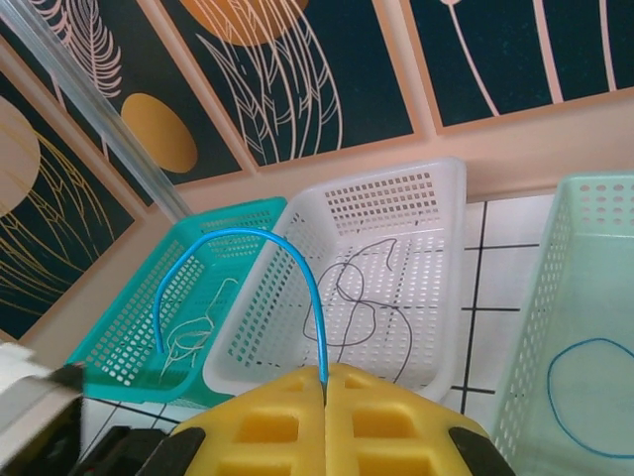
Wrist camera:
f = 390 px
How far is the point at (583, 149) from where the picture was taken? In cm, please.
51.6 centimeters.
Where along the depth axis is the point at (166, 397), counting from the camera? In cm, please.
41.3 centimeters.
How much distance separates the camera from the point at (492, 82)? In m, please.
0.500 meters.
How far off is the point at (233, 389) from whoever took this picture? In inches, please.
15.1 inches.
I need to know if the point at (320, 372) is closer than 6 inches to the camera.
Yes.
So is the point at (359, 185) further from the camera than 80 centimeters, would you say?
No.
